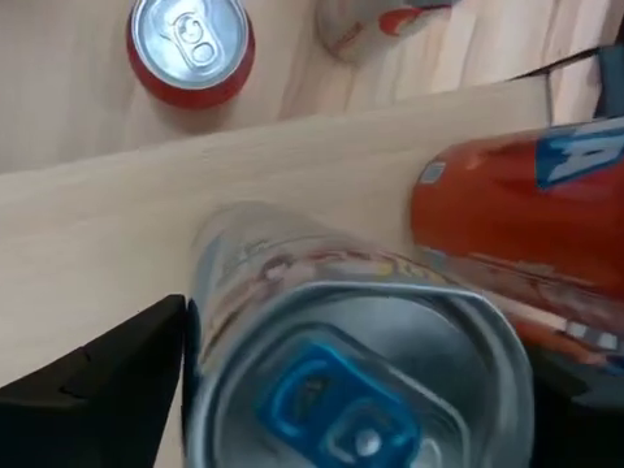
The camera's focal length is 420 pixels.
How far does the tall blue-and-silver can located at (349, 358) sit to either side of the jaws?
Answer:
Right 0.002 m
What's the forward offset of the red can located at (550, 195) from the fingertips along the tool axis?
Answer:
0.017 m
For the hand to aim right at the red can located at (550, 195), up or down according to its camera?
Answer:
Up
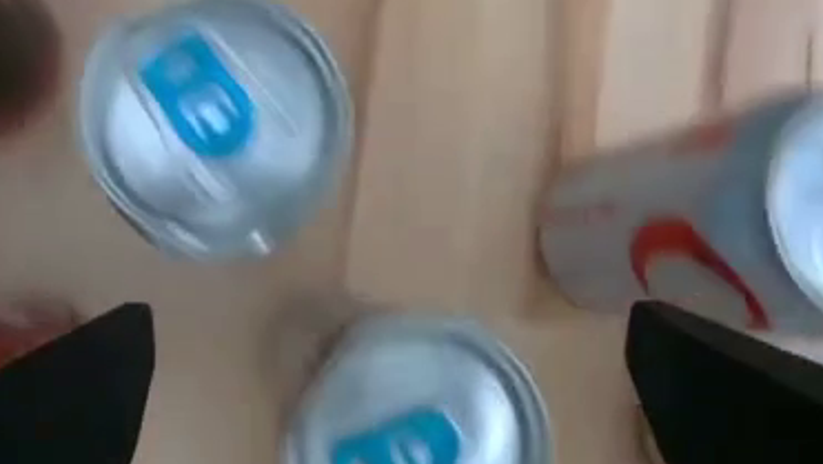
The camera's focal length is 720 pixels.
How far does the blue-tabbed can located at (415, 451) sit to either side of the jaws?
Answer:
Right 0.006 m
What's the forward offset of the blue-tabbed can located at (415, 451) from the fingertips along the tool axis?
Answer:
0.015 m
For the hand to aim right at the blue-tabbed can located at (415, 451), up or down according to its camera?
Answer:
Down
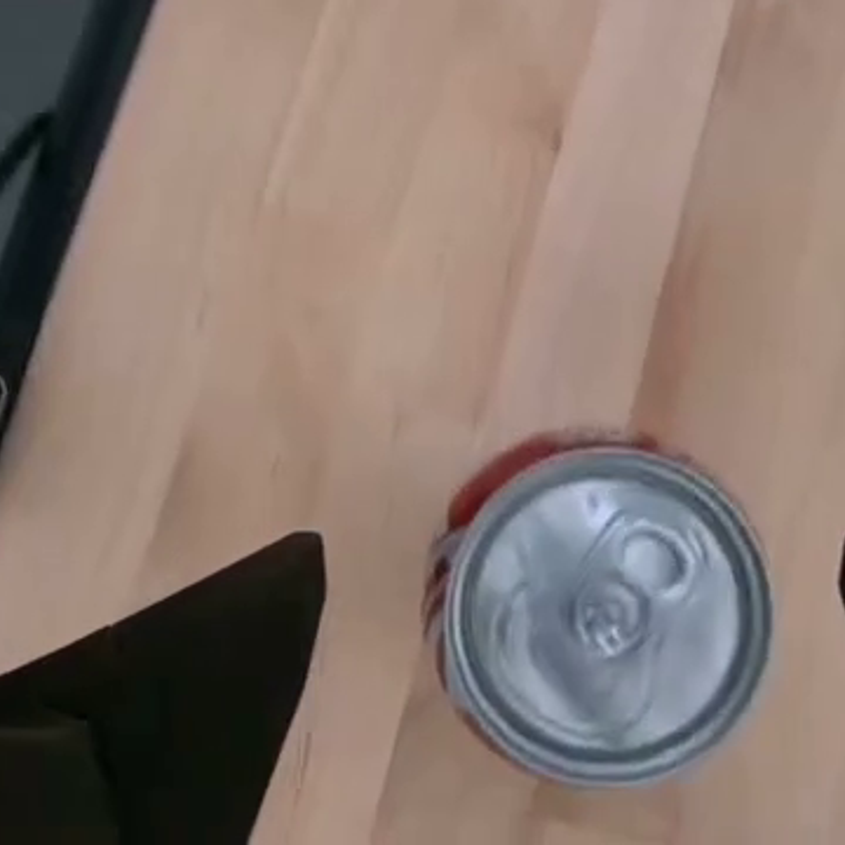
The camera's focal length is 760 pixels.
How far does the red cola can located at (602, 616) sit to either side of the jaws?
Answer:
Right 0.003 m
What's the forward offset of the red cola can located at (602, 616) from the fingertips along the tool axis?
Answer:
0.009 m
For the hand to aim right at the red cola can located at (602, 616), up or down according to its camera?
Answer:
Down
